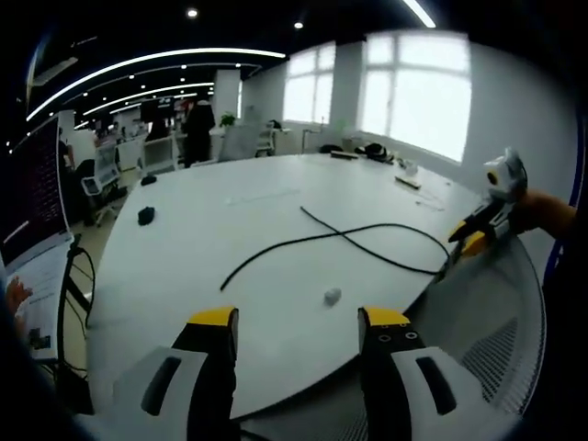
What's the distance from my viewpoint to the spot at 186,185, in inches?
It's roughly 30.6 in from the lens.
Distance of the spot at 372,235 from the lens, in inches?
20.9 in from the camera.
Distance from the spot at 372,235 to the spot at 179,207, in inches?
It comes to 25.4 in.
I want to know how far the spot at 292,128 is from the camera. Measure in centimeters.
388.3 cm, roughly.
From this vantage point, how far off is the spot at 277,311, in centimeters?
I'd say 30.8 cm.
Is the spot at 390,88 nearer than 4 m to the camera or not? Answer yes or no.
Yes.
